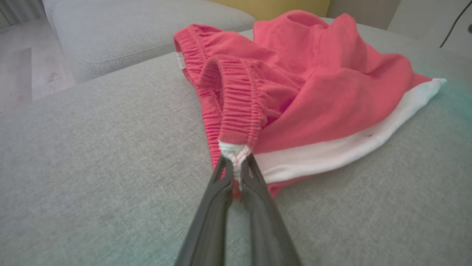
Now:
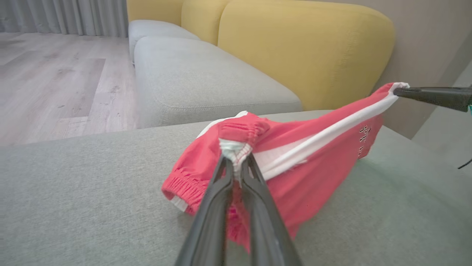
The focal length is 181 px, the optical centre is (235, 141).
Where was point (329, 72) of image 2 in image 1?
out of view
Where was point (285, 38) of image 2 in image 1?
out of view
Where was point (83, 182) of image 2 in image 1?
out of view
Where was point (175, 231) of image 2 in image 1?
[91, 179]
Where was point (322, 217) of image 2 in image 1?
hidden
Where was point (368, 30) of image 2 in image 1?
out of view
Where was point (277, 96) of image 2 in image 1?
[228, 20]
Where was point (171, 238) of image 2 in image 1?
[85, 189]
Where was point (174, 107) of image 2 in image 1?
[104, 61]
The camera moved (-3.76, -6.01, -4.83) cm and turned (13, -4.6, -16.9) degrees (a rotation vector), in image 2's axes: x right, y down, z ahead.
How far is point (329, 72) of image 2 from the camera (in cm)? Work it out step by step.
In image 1: out of view, so can't triangulate
Depth: about 65.1 cm
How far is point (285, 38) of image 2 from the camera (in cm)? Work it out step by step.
In image 1: out of view, so can't triangulate
Depth: about 80.2 cm
